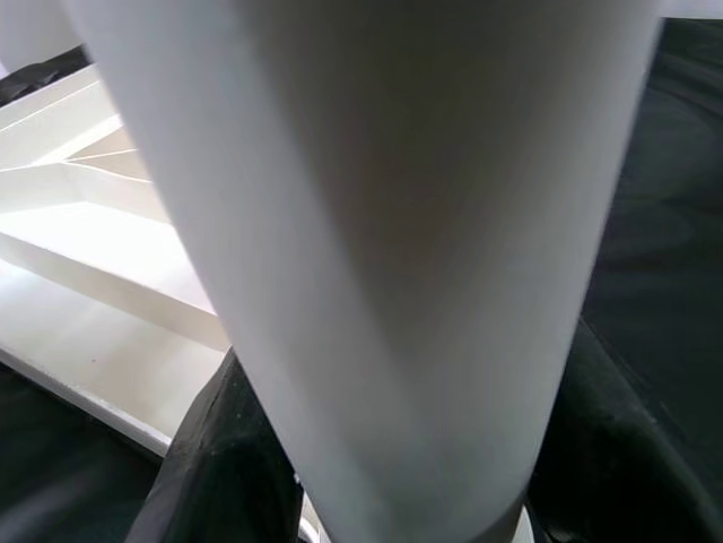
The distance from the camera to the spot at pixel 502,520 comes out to six centimetres.
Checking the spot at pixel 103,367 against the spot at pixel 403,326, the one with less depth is the spot at pixel 403,326.
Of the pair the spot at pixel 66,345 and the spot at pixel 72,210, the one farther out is the spot at pixel 72,210.
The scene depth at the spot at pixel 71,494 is eighteen centimetres.
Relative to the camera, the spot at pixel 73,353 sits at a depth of twenty-four centimetres.
